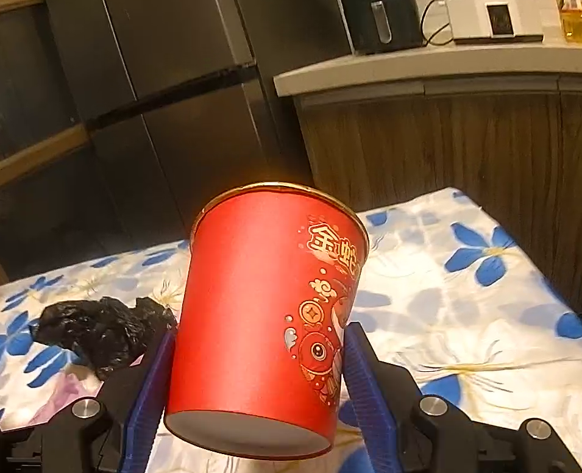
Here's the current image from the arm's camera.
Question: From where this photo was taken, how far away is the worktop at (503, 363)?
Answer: Approximately 0.211 meters.

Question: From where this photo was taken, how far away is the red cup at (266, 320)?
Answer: Approximately 0.101 meters.

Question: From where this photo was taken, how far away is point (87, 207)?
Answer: Approximately 1.227 meters.

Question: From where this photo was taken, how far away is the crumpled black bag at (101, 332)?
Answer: Approximately 0.248 meters.

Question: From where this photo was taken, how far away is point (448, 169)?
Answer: Approximately 0.772 meters.

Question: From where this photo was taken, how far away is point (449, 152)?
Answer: Approximately 0.750 meters.

